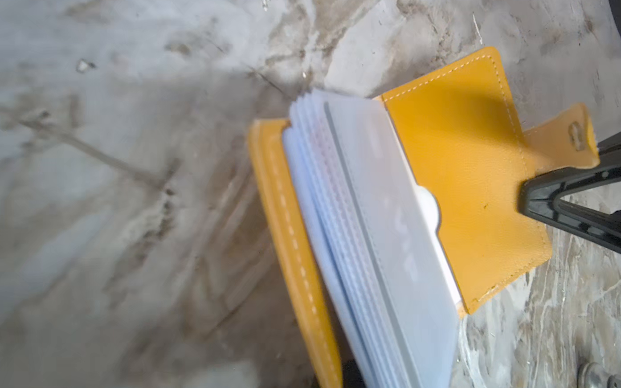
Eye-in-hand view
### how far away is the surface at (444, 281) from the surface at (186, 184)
Measured point to point, the surface at (186, 184) and the surface at (444, 281) are 10 cm apart.

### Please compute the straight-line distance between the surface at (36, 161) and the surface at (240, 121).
The surface at (240, 121) lies at a distance from the surface at (36, 161) of about 5 cm.

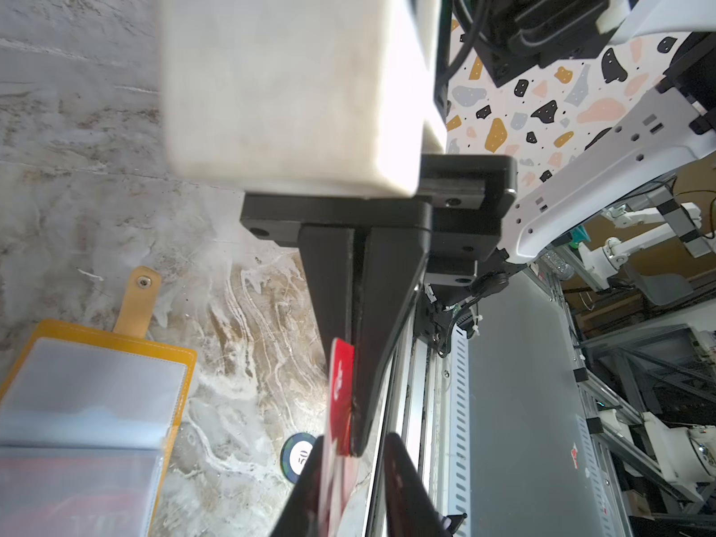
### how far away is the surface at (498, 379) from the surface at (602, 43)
Measured point to point, the surface at (602, 43) and the surface at (498, 379) are 48 cm apart.

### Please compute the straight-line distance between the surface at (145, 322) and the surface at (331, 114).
The surface at (331, 114) lies at a distance from the surface at (145, 322) of about 28 cm.

